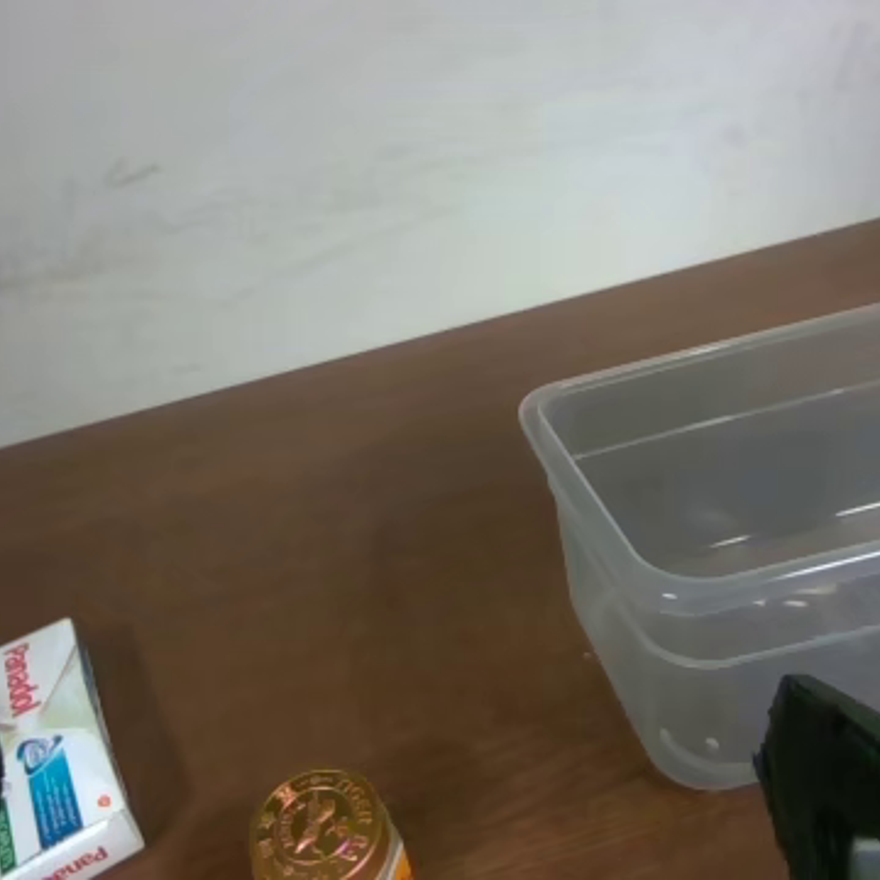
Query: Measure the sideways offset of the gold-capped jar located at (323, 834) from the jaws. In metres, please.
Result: 0.017m left
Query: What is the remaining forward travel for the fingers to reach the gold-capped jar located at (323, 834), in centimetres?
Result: ~7.7cm
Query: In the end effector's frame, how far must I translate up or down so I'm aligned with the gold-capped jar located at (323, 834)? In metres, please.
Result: 0.121m down
